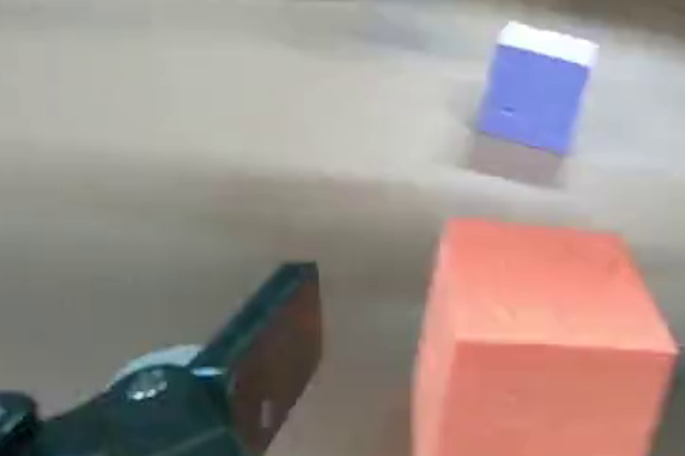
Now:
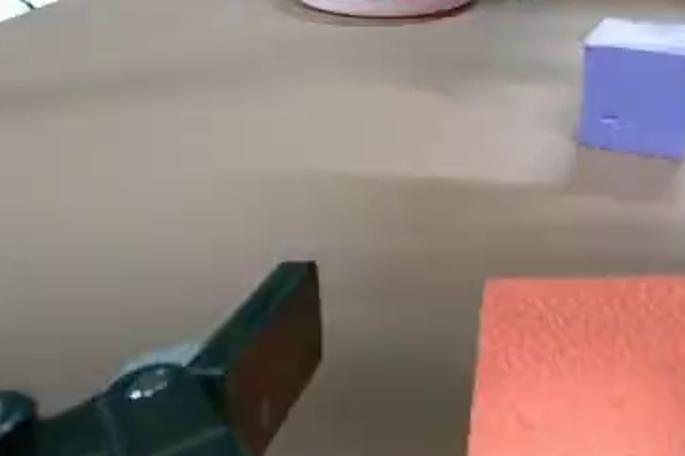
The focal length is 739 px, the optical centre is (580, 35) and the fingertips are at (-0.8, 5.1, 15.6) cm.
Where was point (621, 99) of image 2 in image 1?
[520, 95]
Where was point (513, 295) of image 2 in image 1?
[472, 230]
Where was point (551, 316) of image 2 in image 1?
[507, 244]
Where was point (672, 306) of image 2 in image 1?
[593, 253]
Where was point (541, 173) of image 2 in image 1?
[441, 155]
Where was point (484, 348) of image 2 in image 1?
[457, 264]
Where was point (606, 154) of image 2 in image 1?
[499, 142]
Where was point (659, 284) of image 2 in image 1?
[582, 237]
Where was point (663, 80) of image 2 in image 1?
[559, 83]
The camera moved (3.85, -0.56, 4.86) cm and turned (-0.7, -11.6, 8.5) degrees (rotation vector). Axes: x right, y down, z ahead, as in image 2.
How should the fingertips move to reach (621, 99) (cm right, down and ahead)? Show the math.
Match in image 1: (520, 95)
Lens distortion: small
With the camera's turn undone = (520, 95) rotated by (0.7, 11.6, -8.5) degrees = (679, 83)
Parallax in x = 679 - 621 = 58 px
Pixels from centre = 679 - 580 = 99 px
Depth = (focal length * move right - pixels from centre * move ahead) / parallax = (739 * 3.85 - 99 * 4.86) / 58 = (2845.15 - 481.14) / 58 = 2364.01 / 58 = 40.8 cm
Right of the camera = (x - centre x) * depth / focal length = (621 - 580) * 40.8 / 739 = 2.3 cm
Down from the camera = (y - centre y) * depth / focal length = (99 - 35) * 40.8 / 739 = 3.5 cm
From the fingertips = (right, down, depth) - fingertips = (2.3, 3.5, 40.8) - (-0.8, 5.1, 15.6) = (3.1, -1.6, 25.2) cm
Would closing now pinch that exact spot? no
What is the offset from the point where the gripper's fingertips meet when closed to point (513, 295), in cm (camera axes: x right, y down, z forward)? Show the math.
Match in image 1: (472, 230)
Lens distortion: small
With the camera's turn undone = (472, 230) rotated by (0.7, 11.6, -8.5) degrees = (651, 222)
Parallax in x = 651 - 513 = 138 px
Pixels from centre = 651 - 580 = 71 px
Depth = (focal length * move right - pixels from centre * move ahead) / parallax = (739 * 3.85 - 71 * 4.86) / 138 = (2845.15 - 345.06) / 138 = 2500.09 / 138 = 18.1 cm
Right of the camera = (x - centre x) * depth / focal length = (513 - 580) * 18.1 / 739 = -1.6 cm
Down from the camera = (y - centre y) * depth / focal length = (295 - 35) * 18.1 / 739 = 6.4 cm
From the fingertips = (right, down, depth) - fingertips = (-1.6, 6.4, 18.1) - (-0.8, 5.1, 15.6) = (-0.8, 1.3, 2.5) cm
Would closing now pinch that exact spot? no
